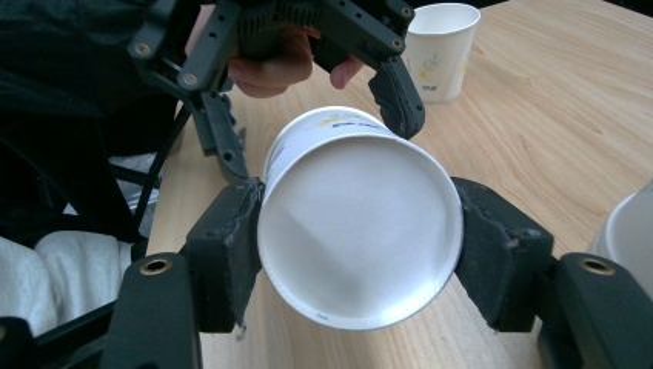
> farther from camera: the spot at pixel x=167, y=156 or the spot at pixel x=499, y=283?
The spot at pixel x=167, y=156
> depth from camera for the spot at pixel x=381, y=49
Approx. 6.4 inches
> Can you tell how far the cup seen at x=362, y=222 is from the camera?
Approx. 3.1 inches
> How much further away from here is the spot at pixel x=447, y=148 than the spot at pixel x=396, y=274?
Approx. 9.0 inches
> distance from camera to the spot at pixel x=418, y=269?
Approx. 3.2 inches
> Distance between the spot at pixel x=447, y=148 and the cup seen at x=362, y=222 please
Approx. 10.1 inches
> Tell me the distance between the spot at pixel x=396, y=274 and the spot at pixel x=499, y=283.
Approx. 0.9 inches
